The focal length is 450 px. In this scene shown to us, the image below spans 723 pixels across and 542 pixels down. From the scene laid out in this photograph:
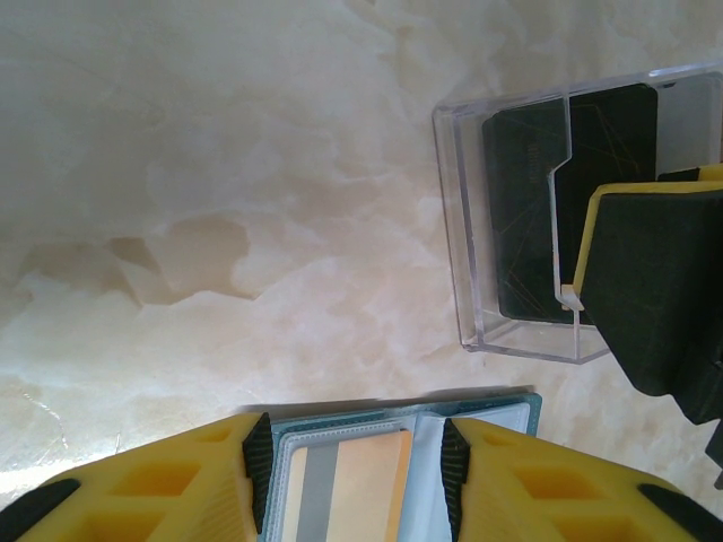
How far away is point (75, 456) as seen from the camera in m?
0.128

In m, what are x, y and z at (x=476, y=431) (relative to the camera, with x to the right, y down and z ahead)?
(0.022, 0.029, 0.081)

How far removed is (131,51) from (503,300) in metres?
0.171

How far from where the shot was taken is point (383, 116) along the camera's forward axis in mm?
164

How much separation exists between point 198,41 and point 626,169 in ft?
0.511

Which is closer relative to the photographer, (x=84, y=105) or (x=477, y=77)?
(x=84, y=105)

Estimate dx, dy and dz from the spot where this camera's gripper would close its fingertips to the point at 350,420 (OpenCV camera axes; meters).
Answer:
(-0.002, 0.021, 0.075)

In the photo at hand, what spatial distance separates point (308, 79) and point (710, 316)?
13.2 centimetres

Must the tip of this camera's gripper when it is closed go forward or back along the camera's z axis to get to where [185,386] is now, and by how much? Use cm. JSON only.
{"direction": "forward", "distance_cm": 4.8}

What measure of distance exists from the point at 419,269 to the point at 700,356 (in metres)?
0.098

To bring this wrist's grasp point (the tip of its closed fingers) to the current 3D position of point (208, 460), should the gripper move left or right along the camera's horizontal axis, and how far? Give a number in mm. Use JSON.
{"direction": "left", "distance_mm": 24}

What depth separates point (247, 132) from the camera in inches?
5.49

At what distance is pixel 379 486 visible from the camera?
0.176 metres

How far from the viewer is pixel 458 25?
0.174 metres

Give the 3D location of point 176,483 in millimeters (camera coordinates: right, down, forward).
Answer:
(-28, 34, 71)

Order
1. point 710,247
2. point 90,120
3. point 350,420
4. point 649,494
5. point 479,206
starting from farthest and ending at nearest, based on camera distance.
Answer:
point 479,206, point 350,420, point 90,120, point 710,247, point 649,494

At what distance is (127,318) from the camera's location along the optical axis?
0.130 meters

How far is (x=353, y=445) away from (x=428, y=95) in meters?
0.137

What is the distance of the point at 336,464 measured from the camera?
0.164m

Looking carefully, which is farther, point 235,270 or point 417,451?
point 417,451

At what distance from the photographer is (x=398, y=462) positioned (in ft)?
0.588

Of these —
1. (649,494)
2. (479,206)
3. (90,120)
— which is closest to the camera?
(649,494)

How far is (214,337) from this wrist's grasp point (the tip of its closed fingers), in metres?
0.069

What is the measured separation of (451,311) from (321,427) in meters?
0.075

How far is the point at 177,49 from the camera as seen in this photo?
126mm

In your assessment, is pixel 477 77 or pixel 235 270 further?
pixel 477 77

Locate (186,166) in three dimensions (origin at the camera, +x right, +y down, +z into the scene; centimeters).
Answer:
(-5.0, -3.2, 13.2)
